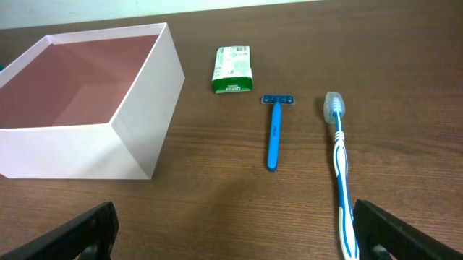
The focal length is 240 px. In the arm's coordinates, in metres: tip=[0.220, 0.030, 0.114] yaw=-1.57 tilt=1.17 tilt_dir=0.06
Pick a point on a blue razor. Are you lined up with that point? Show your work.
Blue razor: pixel (277, 100)
Spot straight below the gripper: below the picture
Error right in the picture ≈ 0.047 m
Error up in the picture ≈ 0.201 m
Picture right, in the arm's axes = (cos(yaw), sin(yaw)) = (cos(-1.57), sin(-1.57)) = (0.001, -1.000)
Picture up, in the arm's axes = (-sin(yaw), cos(yaw)) = (1.000, 0.001)
Move = error right × picture right + error up × picture up = 0.047 × (0.001, -1.000) + 0.201 × (1.000, 0.001) = (0.201, -0.047) m
New position = tip + move = (0.220, 0.030) + (0.201, -0.047) = (0.421, -0.017) m
Distance to move = √(0.201² + (-0.047)²) = 0.206 m
Lined up (within 0.02 m)? 0.206 ≥ 0.02, so no
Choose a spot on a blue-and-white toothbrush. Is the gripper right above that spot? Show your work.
Blue-and-white toothbrush: pixel (335, 108)
Spot straight below the gripper: below the picture
Error right in the picture ≈ 0.107 m
Error up in the picture ≈ 0.162 m
Picture right, in the arm's axes = (cos(yaw), sin(yaw)) = (cos(-1.57), sin(-1.57)) = (0.001, -1.000)
Picture up, in the arm's axes = (-sin(yaw), cos(yaw)) = (1.000, 0.001)
Move = error right × picture right + error up × picture up = 0.107 × (0.001, -1.000) + 0.162 × (1.000, 0.001) = (0.162, -0.107) m
New position = tip + move = (0.220, 0.030) + (0.162, -0.107) = (0.382, -0.077) m
Distance to move = √(0.162² + (-0.107)²) = 0.194 m
Lined up (within 0.02 m)? 0.194 ≥ 0.02, so no
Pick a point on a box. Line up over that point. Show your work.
Box: pixel (90, 87)
Spot straight below the gripper: below the picture
Error right in the picture ≈ -0.263 m
Error up in the picture ≈ 0.289 m
Picture right, in the arm's axes = (cos(yaw), sin(yaw)) = (cos(-1.57), sin(-1.57)) = (0.001, -1.000)
Picture up, in the arm's axes = (-sin(yaw), cos(yaw)) = (1.000, 0.001)
Move = error right × picture right + error up × picture up = -0.263 × (0.001, -1.000) + 0.289 × (1.000, 0.001) = (0.289, 0.263) m
New position = tip + move = (0.220, 0.030) + (0.289, 0.263) = (0.509, 0.293) m
Distance to move = √(0.289² + 0.263²) = 0.391 m
Lined up already (within 0.02 m)? 0.391 ≥ 0.02, so no
